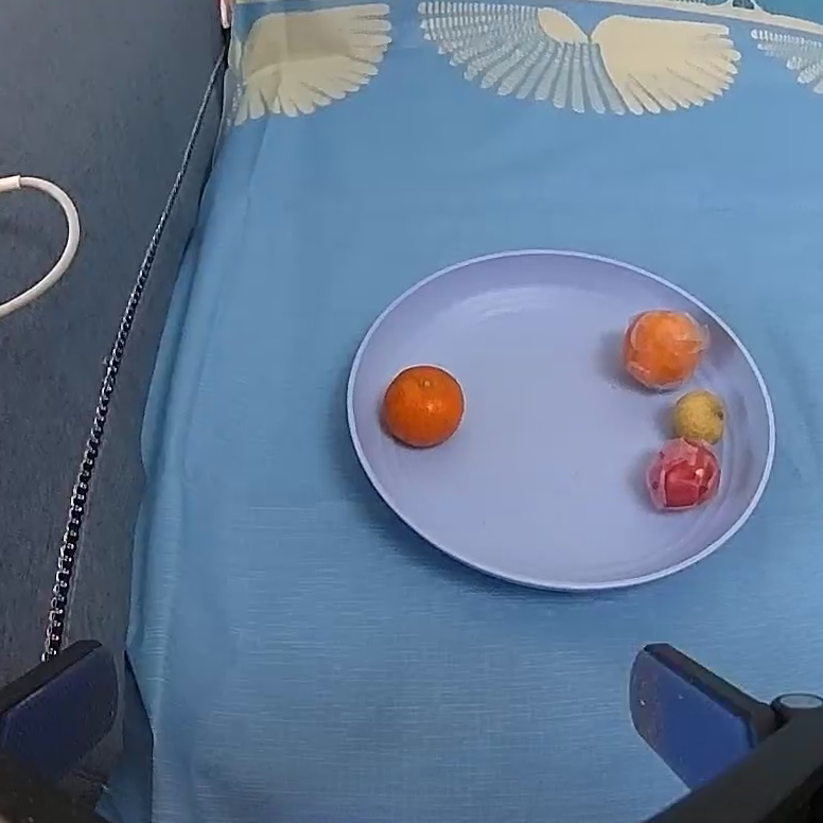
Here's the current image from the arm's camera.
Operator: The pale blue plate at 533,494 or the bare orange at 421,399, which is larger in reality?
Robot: pale blue plate
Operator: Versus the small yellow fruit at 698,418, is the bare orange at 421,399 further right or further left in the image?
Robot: left
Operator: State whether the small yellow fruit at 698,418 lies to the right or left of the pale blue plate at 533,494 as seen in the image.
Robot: right
